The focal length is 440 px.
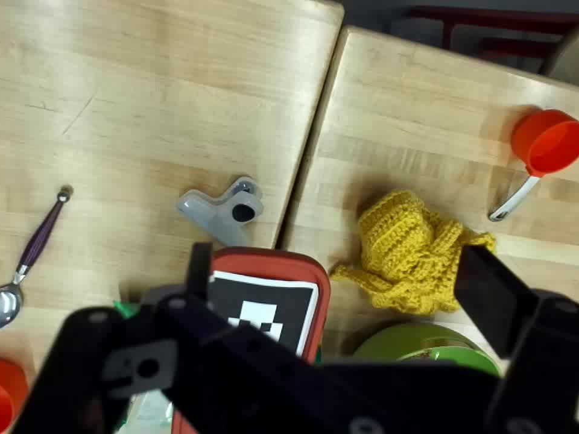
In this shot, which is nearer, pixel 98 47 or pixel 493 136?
pixel 98 47

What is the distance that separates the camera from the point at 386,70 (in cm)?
43.6

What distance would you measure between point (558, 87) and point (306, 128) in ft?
0.911

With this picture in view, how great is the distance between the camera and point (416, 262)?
1.464 ft

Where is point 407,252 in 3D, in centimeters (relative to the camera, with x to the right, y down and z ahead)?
(11.4, 3.5, 44.0)

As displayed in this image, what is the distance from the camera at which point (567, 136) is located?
0.490 meters

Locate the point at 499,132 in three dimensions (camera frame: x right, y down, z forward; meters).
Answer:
(0.226, -0.091, 0.496)

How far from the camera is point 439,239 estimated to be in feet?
1.461

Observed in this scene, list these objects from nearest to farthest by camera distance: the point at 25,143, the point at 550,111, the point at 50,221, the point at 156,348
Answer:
the point at 156,348 < the point at 25,143 < the point at 50,221 < the point at 550,111

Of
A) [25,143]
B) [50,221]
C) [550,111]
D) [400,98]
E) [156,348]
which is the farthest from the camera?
[550,111]

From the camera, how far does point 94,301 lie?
0.455 m

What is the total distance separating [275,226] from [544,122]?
297 millimetres

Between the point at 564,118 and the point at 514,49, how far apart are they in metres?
0.811

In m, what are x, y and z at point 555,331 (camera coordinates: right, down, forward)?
(0.059, 0.026, 0.104)

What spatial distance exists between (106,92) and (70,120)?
42 mm

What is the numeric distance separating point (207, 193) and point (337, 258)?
0.546 ft

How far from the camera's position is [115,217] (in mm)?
428

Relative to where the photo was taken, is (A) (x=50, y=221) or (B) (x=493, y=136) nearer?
(A) (x=50, y=221)

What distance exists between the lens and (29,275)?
0.428m

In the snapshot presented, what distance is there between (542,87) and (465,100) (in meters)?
0.089

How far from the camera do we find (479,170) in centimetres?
50.8

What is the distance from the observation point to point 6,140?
37.7 cm

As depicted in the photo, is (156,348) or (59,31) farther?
(59,31)
